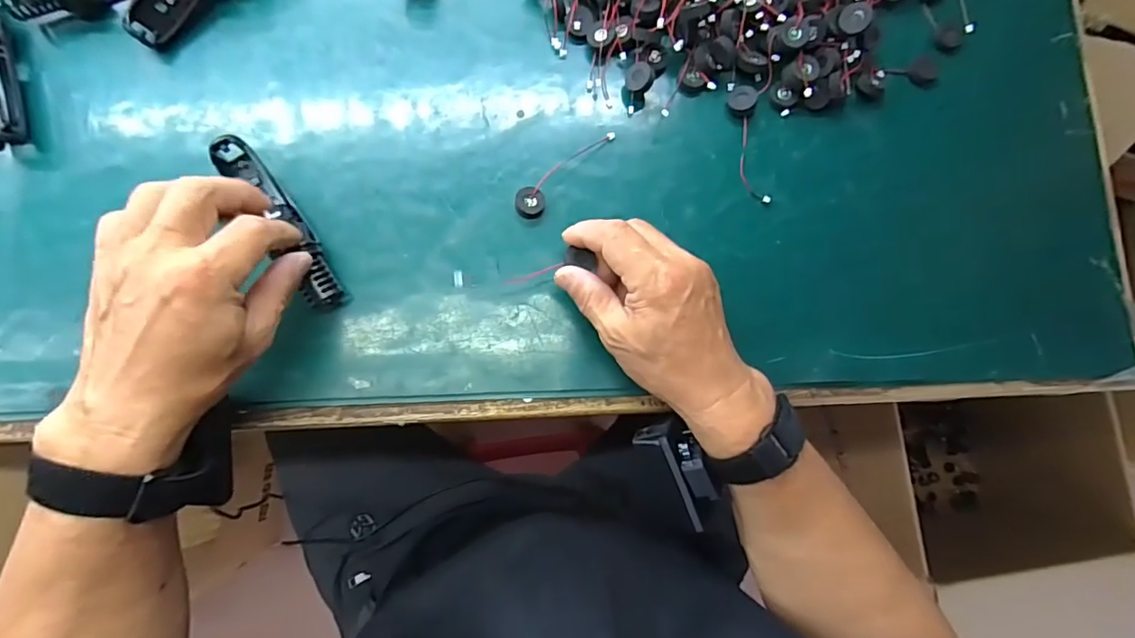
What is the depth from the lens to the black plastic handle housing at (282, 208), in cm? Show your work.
Opposite edges: (221, 135), (337, 305)
Real size across the view ≈ 13.7 cm
Apparent size = √((337 − 221)² + (305 − 135)²) = 206 px
Focal length ≈ 530 px
Distance from the camera = focal length × real size / apparent size = 530 × 13.7 / 206 = 35.2 cm
